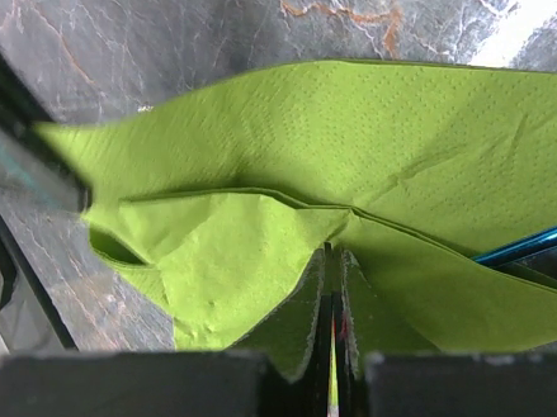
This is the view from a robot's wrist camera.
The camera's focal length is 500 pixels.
Q1. With pixel x increasing to the right, is the image centre's x minus the green napkin at column 415, row 166's x-coordinate positive or negative?
A1. negative

Q2. From the viewpoint of someone looking out from the camera, is the green napkin at column 415, row 166 on their right or left?
A2. right

